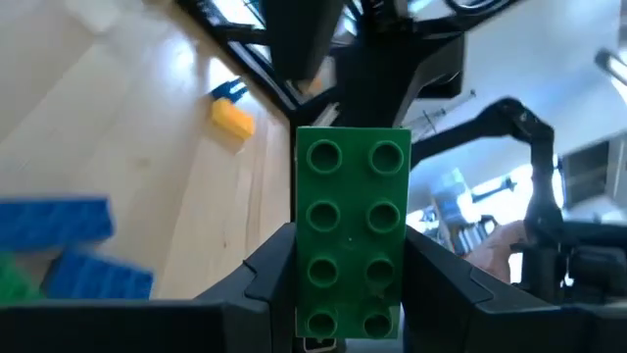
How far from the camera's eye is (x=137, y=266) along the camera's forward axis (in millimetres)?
271

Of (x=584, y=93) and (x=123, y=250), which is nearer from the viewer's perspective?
(x=123, y=250)

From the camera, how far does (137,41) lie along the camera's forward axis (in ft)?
1.216

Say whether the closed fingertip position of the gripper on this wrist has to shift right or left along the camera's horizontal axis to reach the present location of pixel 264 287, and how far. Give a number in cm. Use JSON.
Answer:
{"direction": "left", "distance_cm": 2.0}

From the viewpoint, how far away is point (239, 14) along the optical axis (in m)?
0.540

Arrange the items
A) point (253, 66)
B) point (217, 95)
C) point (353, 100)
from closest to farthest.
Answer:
1. point (353, 100)
2. point (217, 95)
3. point (253, 66)

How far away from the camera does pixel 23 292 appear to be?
18.8 centimetres

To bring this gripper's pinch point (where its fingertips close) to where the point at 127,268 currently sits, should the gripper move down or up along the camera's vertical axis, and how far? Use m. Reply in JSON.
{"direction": "down", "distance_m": 0.048}

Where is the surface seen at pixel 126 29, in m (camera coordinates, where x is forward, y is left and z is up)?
(0.361, 0.218, 0.172)

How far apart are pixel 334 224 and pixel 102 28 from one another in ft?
1.241

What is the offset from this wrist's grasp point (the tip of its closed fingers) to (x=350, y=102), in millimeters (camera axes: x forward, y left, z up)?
(69, -9, 62)

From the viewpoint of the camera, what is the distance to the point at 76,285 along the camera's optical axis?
0.209 meters

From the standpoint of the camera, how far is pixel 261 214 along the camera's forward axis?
0.462 m

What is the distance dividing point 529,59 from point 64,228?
3.843 m

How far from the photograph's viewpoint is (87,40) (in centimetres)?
31.1

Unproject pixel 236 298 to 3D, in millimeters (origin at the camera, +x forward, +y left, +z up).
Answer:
(58, 15, -22)

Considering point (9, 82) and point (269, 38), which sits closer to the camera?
point (269, 38)

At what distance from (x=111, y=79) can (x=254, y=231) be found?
9.50 inches

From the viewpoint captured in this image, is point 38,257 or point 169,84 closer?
point 38,257

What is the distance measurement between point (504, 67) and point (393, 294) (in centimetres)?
373.7

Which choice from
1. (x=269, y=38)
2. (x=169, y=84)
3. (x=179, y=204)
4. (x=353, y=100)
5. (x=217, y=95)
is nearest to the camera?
(x=269, y=38)

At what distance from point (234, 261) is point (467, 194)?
3.859 metres

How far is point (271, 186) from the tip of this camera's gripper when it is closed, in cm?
41.4

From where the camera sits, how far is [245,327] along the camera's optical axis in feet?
0.148

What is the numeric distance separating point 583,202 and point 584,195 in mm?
92

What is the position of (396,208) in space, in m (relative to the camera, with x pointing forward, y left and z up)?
(0.084, -0.021, -0.008)

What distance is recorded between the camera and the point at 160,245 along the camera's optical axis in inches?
11.76
